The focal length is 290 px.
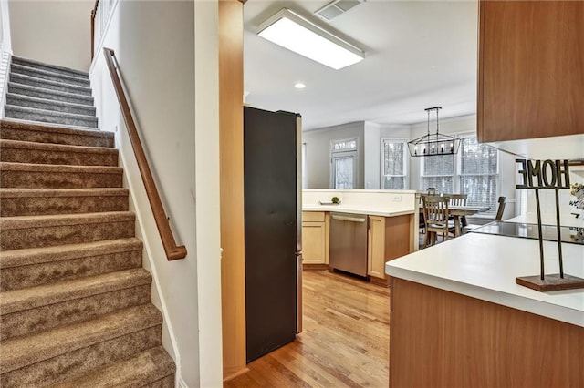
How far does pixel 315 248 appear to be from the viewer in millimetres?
4188

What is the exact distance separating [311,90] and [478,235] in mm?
3370

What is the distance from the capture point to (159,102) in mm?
1812

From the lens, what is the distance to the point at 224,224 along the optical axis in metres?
1.81

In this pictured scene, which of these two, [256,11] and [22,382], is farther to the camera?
[256,11]

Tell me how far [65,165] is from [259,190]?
1657mm

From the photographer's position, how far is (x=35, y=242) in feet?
6.08

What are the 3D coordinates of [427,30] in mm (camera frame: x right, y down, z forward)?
(1255, -1517, 2707)

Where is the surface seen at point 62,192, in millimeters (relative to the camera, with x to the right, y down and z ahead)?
(-1638, -10, 2086)

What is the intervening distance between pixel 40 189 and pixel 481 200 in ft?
23.2

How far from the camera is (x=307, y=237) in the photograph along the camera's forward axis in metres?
4.22

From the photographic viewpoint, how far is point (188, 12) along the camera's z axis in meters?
1.43

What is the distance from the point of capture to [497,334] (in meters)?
0.90

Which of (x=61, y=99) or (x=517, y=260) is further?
(x=61, y=99)

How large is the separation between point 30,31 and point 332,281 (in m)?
5.70

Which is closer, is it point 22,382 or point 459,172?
point 22,382

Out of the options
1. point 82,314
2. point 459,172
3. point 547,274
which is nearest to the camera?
point 547,274

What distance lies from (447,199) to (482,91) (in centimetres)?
379

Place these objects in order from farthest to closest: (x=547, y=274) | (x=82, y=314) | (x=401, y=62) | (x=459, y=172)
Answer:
(x=459, y=172) → (x=401, y=62) → (x=82, y=314) → (x=547, y=274)

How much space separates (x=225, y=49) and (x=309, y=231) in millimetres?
2869

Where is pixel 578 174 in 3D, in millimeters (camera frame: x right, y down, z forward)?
(2145, -147, 2191)

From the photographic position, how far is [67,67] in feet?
15.0

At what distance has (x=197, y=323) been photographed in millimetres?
1423
